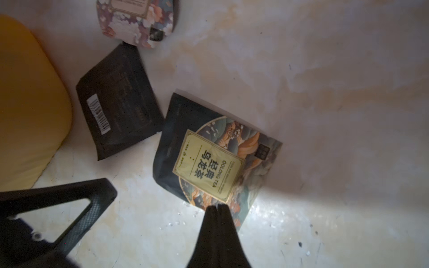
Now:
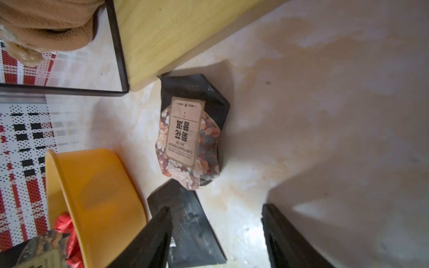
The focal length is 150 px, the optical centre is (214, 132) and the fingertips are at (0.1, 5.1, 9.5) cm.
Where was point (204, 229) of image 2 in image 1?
[143, 90]
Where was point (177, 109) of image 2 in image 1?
out of view
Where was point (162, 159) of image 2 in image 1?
[104, 15]
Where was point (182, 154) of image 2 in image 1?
[133, 3]
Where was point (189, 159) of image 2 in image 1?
[140, 7]
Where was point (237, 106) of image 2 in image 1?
out of view
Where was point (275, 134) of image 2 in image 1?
out of view
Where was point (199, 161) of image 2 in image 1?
[152, 8]
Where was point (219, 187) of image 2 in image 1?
[169, 48]
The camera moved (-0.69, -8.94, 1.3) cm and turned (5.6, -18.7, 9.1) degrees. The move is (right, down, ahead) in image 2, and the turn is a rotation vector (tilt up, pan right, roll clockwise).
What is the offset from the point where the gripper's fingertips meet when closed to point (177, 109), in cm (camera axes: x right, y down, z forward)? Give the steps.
Same point in image 1: out of view, so can't triangulate
Depth ≈ 12.9 cm
Right of the camera ≈ -3.2 cm
Down from the camera ≈ -1.8 cm
Offset = (right, down, depth) - fingertips = (-3.2, -1.8, 12.9) - (0.1, 5.1, 9.5) = (-3.3, -6.9, 3.4) cm
Between the fingers? no
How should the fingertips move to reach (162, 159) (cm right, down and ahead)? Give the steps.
Same point in image 1: (104, 15)
Lens distortion: small, but non-square pixels can throw off triangulation
Depth ≈ 14.1 cm
Right of the camera = (x - centre x) · depth / focal length = (162 - 214) · 14.1 / 150 = -4.9 cm
Down from the camera = (y - centre y) · depth / focal length = (159 - 132) · 14.1 / 150 = 2.5 cm
Offset = (right, down, depth) - fingertips = (-4.9, 2.5, 14.1) - (0.1, 5.1, 9.5) = (-5.0, -2.6, 4.6) cm
Between the fingers? no
